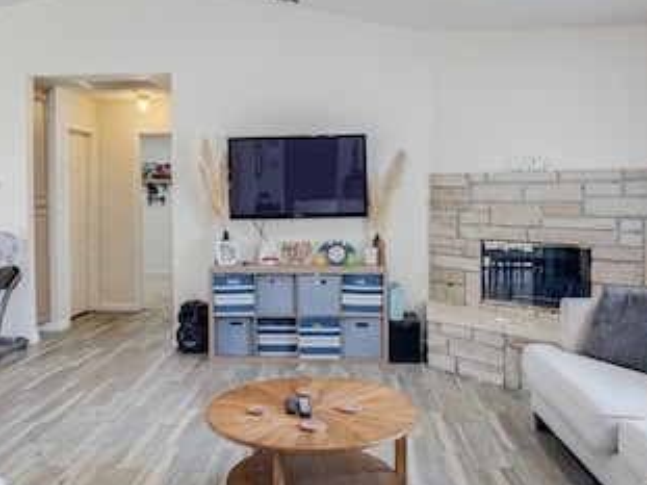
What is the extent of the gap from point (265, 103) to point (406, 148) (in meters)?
1.31

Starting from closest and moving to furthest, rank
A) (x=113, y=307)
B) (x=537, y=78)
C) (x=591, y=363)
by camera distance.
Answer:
(x=591, y=363), (x=537, y=78), (x=113, y=307)

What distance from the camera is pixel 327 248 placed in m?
5.10

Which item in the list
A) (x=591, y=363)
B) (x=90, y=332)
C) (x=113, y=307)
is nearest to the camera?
(x=591, y=363)

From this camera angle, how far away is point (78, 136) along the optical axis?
6600mm

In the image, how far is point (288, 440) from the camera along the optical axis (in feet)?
7.42

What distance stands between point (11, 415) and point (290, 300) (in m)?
2.17

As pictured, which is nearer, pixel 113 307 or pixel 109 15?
pixel 109 15

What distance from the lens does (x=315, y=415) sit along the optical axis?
8.24ft

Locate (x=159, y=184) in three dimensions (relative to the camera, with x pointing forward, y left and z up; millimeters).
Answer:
(7158, 2016, 724)

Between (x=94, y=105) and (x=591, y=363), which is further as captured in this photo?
(x=94, y=105)

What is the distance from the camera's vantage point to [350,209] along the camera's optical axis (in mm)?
5064

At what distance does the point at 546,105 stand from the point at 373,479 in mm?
3510

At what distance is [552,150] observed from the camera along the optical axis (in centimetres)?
487

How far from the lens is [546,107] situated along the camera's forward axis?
4869 mm

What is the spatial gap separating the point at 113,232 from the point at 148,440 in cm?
425

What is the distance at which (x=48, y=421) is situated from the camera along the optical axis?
364 centimetres

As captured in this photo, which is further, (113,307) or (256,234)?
(113,307)

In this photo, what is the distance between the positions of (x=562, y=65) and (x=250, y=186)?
2777 mm

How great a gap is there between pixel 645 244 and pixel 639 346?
1.91 meters

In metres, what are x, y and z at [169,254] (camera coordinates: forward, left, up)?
(7.27, 1.91, -0.14)

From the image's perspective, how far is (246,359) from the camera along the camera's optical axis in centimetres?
498

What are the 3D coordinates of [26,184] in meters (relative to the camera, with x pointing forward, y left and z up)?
(5.36, 2.74, 0.54)
